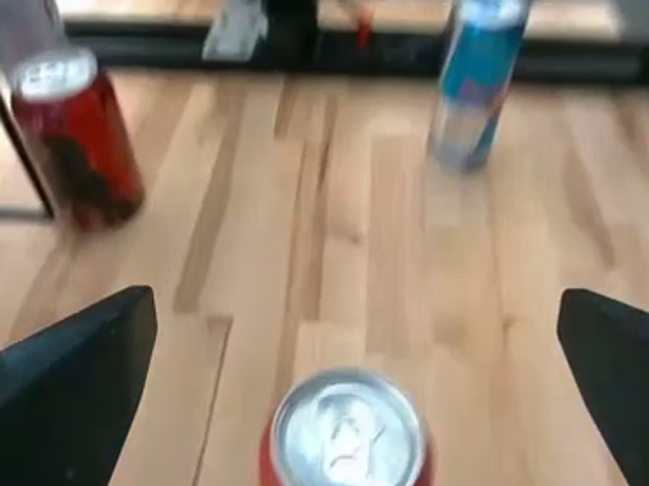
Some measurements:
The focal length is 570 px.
For the tool tip to get to the red can seen at (63,95), move it 160mm to the left, 5mm up and 252mm forward.
To aim the arm at the silver-and-blue can seen at (490,13), jog it 113mm to the right and 53mm up.
For the fingertips to be even with the silver-and-blue can seen at (490,13), the arm must advance 311mm.
